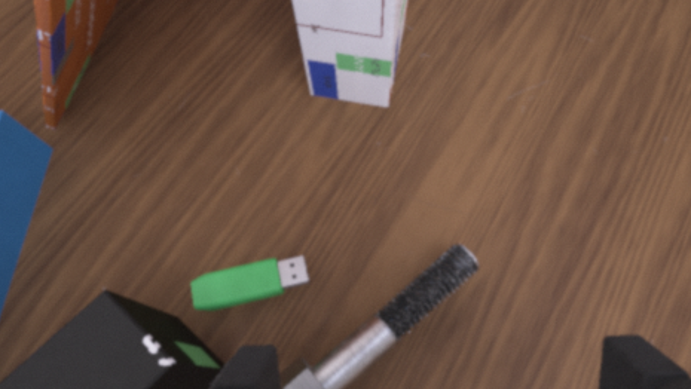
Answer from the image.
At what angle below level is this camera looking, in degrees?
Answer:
65
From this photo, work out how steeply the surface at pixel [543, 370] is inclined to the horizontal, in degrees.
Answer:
0
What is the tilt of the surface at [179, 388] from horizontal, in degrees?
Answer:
90
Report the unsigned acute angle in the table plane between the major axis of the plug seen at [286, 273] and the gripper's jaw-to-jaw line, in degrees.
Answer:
13
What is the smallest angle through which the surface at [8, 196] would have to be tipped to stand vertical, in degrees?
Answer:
0
